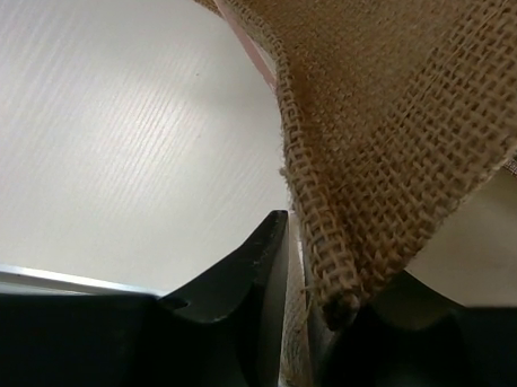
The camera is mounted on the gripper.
The sideways correction needed to align the end effector with the woven fabric seen at (x=430, y=24) is 0.027 m to the right.
In the gripper's forward direction, the gap from the tips to the woven fabric seen at (x=430, y=24) measures 0.005 m.
